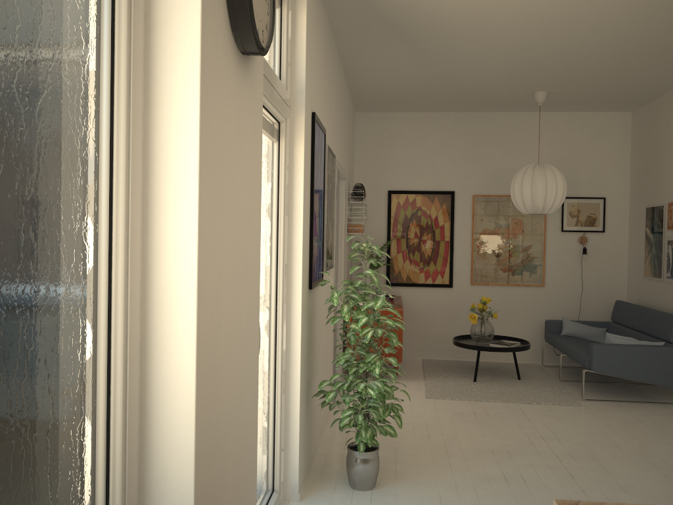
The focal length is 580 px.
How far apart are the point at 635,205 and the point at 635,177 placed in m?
0.32

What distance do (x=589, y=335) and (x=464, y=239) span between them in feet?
5.59

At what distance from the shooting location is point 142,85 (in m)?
1.40

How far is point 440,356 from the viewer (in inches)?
271

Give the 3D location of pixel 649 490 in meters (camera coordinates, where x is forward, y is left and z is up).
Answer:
(3.30, -1.77, -1.37)

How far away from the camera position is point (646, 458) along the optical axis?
12.4 feet

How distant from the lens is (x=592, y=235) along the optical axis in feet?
22.0

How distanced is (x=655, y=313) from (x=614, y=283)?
1270 millimetres

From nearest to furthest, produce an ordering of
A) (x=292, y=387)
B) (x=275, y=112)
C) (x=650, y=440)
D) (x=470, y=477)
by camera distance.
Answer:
(x=275, y=112) < (x=292, y=387) < (x=470, y=477) < (x=650, y=440)

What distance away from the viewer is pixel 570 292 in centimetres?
674

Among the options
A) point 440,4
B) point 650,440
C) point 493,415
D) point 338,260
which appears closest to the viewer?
point 440,4

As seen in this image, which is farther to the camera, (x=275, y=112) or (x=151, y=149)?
(x=275, y=112)

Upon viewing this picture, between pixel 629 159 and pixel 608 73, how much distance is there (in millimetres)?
1826

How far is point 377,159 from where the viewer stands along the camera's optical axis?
6.93m

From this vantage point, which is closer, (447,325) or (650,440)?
(650,440)

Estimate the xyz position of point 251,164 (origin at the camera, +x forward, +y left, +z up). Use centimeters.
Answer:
(191, 28, 28)

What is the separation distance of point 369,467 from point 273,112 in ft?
6.45

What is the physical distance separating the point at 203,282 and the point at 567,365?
19.9 feet

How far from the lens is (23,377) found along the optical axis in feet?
3.37

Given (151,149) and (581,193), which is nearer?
(151,149)

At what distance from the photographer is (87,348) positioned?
48.7 inches

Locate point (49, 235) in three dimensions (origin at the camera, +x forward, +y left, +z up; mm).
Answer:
(1094, 539, 25)

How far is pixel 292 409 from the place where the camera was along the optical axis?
3.07 metres
